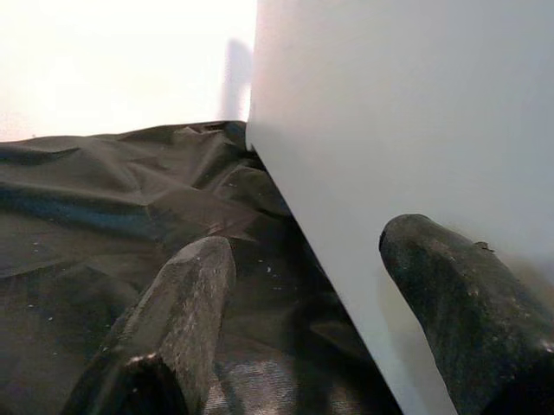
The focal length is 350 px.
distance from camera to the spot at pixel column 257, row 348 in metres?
From where the picture was taken, the spot at pixel column 257, row 348 is about 0.199m away.
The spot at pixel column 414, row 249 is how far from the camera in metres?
The distance from the camera to the spot at pixel column 414, row 249 comes out to 0.084m.
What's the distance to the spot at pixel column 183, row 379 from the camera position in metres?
The distance between the lens and the spot at pixel column 183, row 379 is 0.064m.
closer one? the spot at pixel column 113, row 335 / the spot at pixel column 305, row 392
For the spot at pixel column 113, row 335 versus the spot at pixel column 305, row 392, closer to the camera is the spot at pixel column 113, row 335.
